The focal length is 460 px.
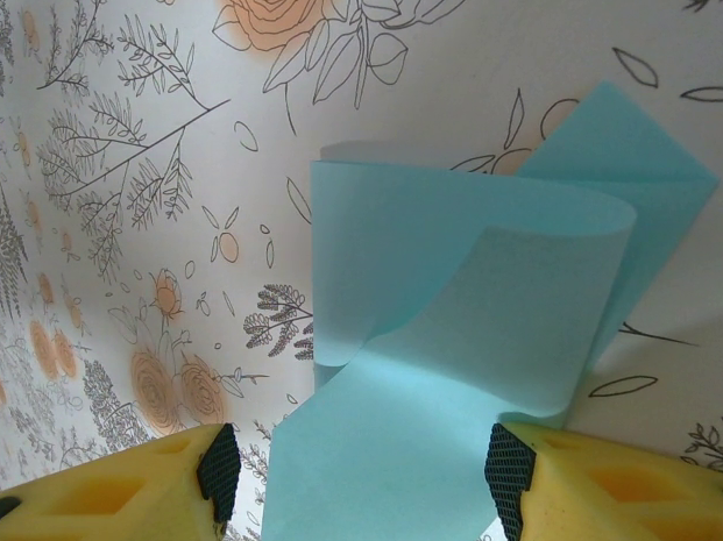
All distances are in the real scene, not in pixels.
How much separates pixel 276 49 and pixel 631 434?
0.355 ft

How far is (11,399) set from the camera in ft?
1.268

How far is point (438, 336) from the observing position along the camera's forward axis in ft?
0.305

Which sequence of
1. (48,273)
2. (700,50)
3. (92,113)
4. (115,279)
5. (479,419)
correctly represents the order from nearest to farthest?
(700,50) < (479,419) < (92,113) < (115,279) < (48,273)

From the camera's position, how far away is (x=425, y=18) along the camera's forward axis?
82 millimetres

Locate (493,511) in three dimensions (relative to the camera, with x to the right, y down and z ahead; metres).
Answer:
(0.028, 0.052, 0.097)

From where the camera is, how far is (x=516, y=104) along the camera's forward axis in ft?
0.249

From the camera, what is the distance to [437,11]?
81 millimetres

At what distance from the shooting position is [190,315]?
160 mm

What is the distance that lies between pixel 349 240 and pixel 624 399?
0.062 meters

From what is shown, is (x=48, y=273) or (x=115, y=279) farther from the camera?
(x=48, y=273)

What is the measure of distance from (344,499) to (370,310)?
5.9 centimetres

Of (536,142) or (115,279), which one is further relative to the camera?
(115,279)

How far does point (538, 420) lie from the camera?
0.086 metres

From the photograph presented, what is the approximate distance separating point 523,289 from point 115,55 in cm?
15.4

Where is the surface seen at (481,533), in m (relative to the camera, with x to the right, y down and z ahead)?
(0.027, 0.059, 0.100)

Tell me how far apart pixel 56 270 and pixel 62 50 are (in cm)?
11.5

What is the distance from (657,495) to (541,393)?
2.3cm

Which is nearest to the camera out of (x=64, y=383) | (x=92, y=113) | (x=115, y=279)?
(x=92, y=113)

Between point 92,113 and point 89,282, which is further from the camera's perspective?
point 89,282

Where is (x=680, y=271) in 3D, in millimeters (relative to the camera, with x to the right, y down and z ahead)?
(47, 0, 67)

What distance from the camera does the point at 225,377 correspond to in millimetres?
155

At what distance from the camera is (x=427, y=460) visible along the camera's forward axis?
104mm
